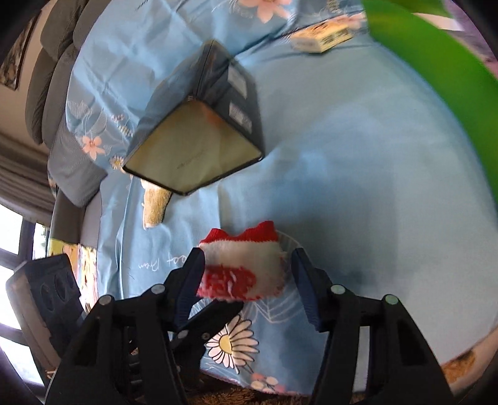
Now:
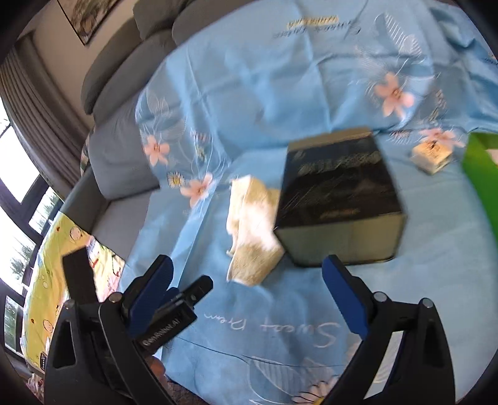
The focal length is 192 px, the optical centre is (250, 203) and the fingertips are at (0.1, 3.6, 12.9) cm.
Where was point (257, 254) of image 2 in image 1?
[151, 196]
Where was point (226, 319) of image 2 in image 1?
[149, 264]
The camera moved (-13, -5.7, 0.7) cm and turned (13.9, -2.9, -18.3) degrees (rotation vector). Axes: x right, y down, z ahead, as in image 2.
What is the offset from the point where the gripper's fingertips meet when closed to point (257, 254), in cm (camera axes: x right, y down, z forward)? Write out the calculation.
Same point in image 1: (151, 196)
Lens distortion: too large to triangulate
Depth ≈ 23.6 cm
Right of the camera ≈ 1.0 cm
Down from the camera ≈ 6.4 cm
From the fingertips = (right, down, depth) - fingertips = (1.0, 6.4, 23.6) - (0.1, 3.6, 12.9) = (0.9, 2.8, 10.7) cm
Would closing now pinch that exact spot? no
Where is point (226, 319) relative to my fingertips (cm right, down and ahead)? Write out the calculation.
Same point in image 1: (149, 264)
Lens distortion: too large to triangulate
Depth ≈ 21.4 cm
Right of the camera ≈ -3.0 cm
Down from the camera ≈ 14.9 cm
From the fingertips = (right, down, depth) - fingertips = (-3.0, 14.9, 21.4) - (0.1, 3.6, 12.9) = (-3.1, 11.3, 8.5) cm
Would closing now pinch that exact spot? no
